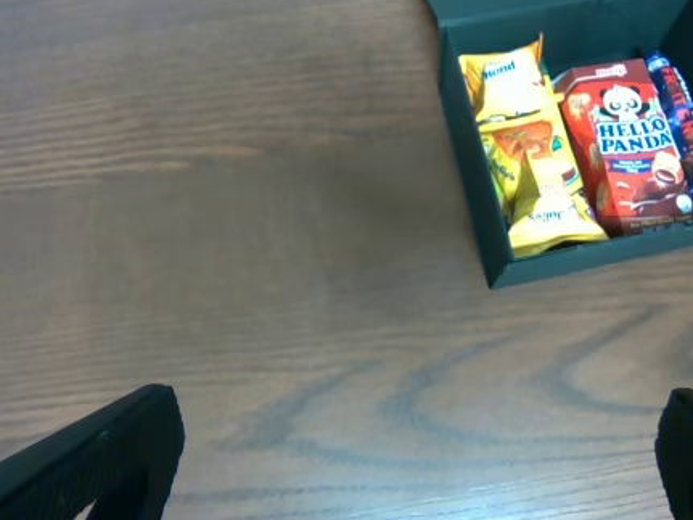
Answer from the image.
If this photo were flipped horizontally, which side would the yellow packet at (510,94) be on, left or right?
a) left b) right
a) left
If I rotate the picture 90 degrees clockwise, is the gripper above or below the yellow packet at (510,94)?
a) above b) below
a) above
